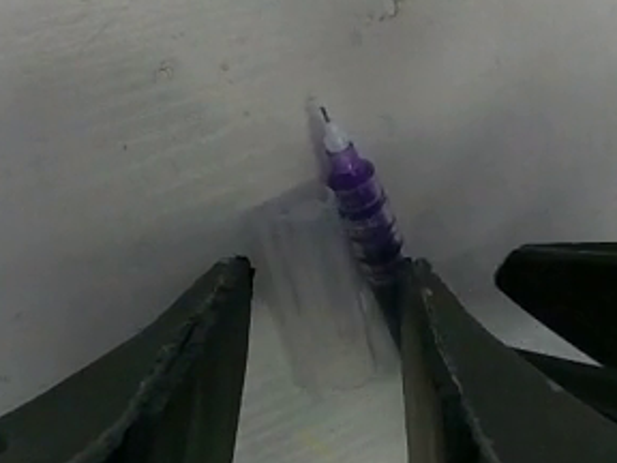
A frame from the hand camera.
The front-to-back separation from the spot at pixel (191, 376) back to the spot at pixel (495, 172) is 0.073m.
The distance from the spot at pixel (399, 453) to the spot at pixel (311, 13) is 0.100m.
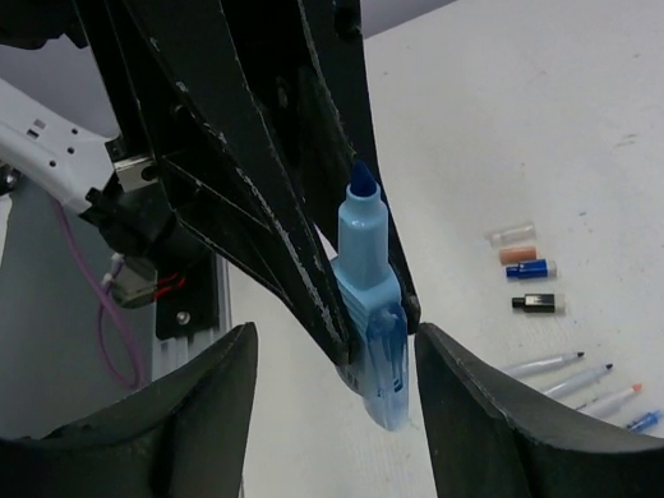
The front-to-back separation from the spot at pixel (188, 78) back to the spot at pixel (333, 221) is 0.031m.
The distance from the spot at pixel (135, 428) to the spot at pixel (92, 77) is 0.732m.
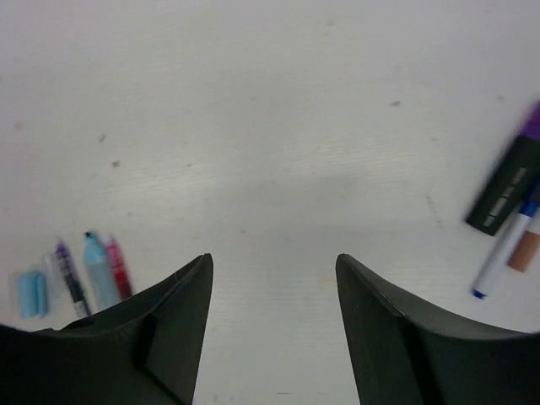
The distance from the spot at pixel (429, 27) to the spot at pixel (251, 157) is 0.171m.
